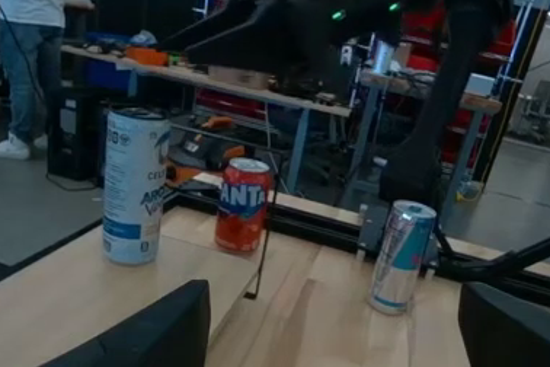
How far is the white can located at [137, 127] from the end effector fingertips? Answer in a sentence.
The gap between the jaw tips and the white can located at [137, 127] is about 0.381 metres.
